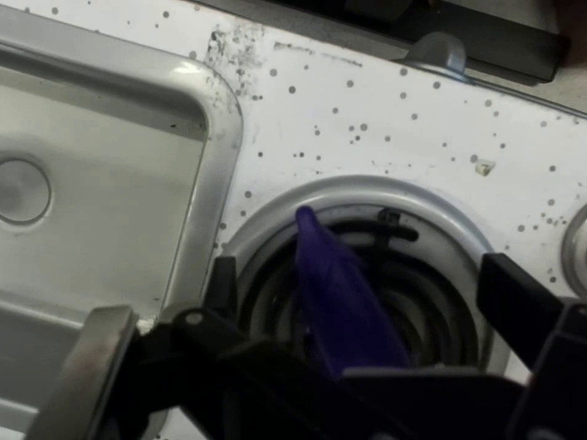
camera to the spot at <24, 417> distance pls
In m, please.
0.207 metres
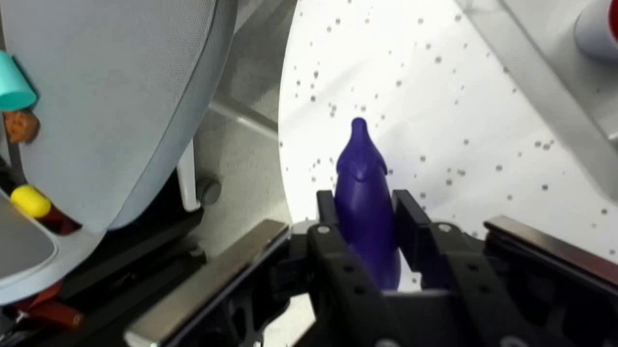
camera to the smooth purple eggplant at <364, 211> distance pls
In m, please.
0.148 metres
